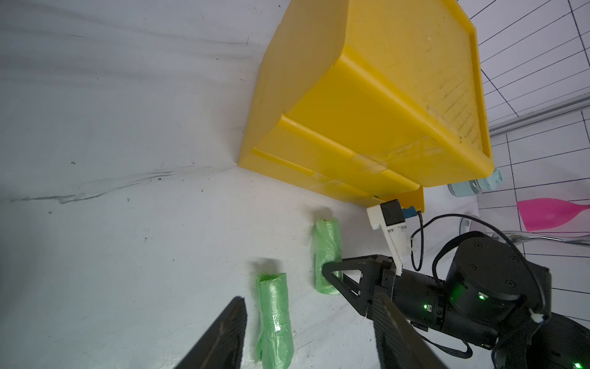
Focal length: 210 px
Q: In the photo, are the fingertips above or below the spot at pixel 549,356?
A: above
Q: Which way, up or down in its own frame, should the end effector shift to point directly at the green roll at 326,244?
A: down
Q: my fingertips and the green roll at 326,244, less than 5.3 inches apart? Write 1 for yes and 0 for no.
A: 0
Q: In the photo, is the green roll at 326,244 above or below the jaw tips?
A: above
